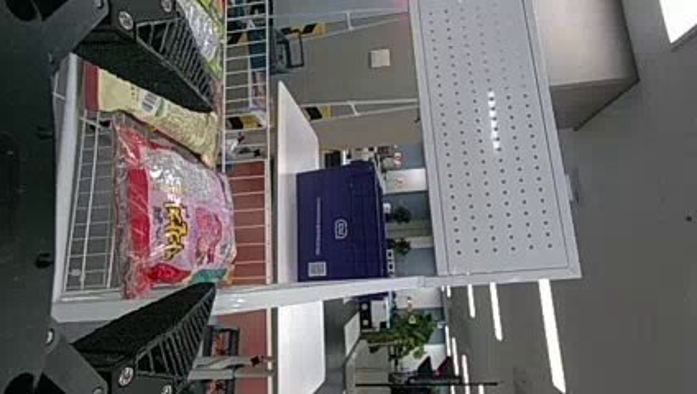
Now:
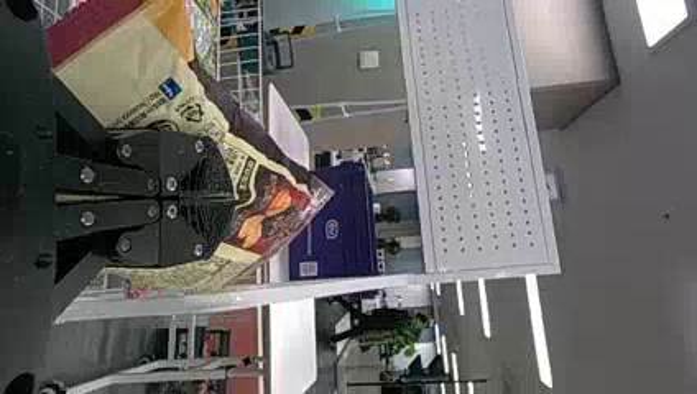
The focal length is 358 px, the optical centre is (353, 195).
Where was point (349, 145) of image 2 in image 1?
[359, 145]
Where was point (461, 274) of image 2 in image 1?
[473, 278]
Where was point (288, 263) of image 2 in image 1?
[296, 264]
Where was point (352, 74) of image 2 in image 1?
[363, 73]
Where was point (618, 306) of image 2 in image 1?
[636, 311]
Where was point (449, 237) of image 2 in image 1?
[463, 238]
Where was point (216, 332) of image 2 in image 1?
[225, 331]
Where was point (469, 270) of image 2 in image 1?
[482, 273]
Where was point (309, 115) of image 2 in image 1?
[319, 114]
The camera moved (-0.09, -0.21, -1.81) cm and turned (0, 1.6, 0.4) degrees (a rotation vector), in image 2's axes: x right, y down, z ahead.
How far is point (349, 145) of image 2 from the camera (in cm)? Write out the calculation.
Same point in image 1: (359, 145)
Lens distortion: small
Without the rotation = (359, 145) rotated by (0, -1.6, -0.4) degrees = (349, 145)
Disparity in x = 349 - 349 = 0 px, too small to triangulate
Depth by eye: about 309.5 cm
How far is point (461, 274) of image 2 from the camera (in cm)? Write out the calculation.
Same point in image 1: (473, 278)
Lens distortion: small
Without the rotation = (473, 278) rotated by (0, -1.6, -0.4) degrees = (463, 276)
Disparity in x = 463 - 461 = 2 px, too small to triangulate
Depth by eye: about 51.6 cm
